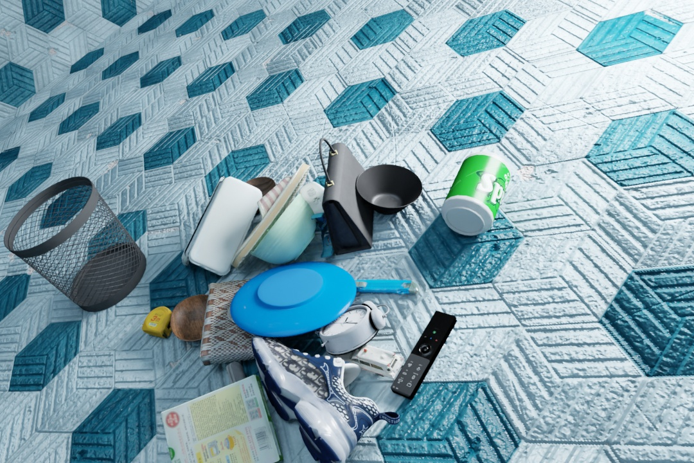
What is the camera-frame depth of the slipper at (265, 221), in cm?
121.0
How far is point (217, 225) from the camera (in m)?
1.216
